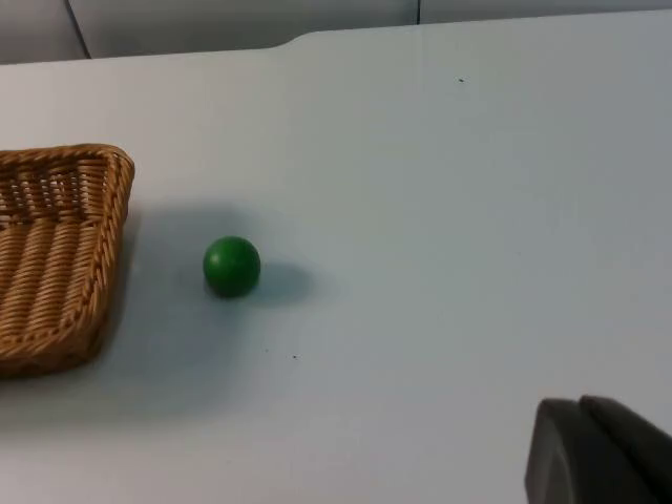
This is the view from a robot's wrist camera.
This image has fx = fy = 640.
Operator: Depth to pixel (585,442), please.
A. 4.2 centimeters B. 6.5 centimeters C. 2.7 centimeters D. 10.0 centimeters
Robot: D
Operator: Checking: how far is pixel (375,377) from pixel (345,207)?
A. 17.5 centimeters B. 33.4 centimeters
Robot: A
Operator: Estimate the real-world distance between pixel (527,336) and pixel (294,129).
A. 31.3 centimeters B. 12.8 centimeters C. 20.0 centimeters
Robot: A
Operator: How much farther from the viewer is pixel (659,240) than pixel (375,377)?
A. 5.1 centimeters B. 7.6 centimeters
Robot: B
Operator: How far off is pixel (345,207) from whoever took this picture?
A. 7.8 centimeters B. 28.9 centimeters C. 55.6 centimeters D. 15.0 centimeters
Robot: C
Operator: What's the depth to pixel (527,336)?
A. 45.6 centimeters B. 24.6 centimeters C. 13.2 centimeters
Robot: A
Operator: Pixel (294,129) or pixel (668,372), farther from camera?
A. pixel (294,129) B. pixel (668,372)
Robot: A
